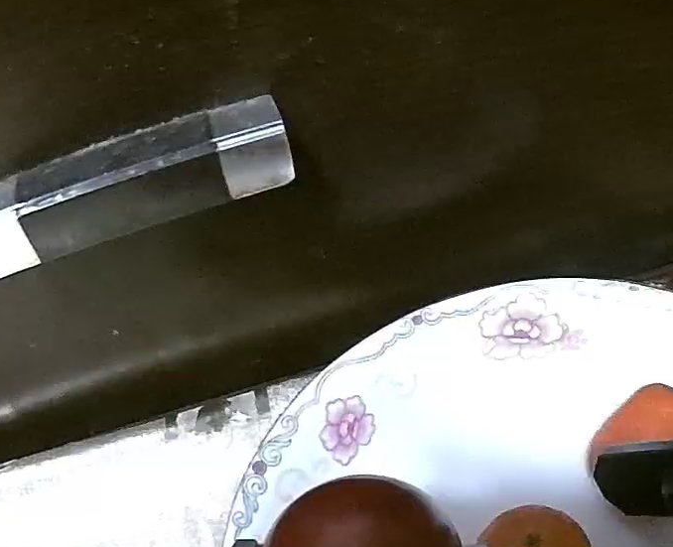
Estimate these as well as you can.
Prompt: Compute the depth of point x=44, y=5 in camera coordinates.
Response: 160 mm

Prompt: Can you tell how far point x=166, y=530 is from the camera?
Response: 208 mm

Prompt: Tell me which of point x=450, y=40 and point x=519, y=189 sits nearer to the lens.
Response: Point x=450, y=40

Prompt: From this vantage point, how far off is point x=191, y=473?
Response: 222 mm

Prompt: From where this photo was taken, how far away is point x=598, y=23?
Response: 203 mm

